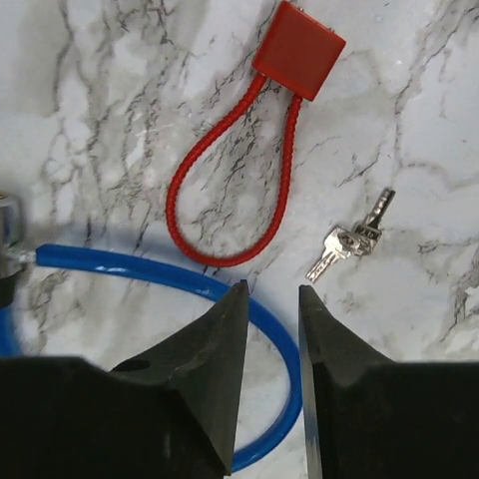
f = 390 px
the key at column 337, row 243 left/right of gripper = Right
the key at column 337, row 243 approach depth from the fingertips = 7 cm
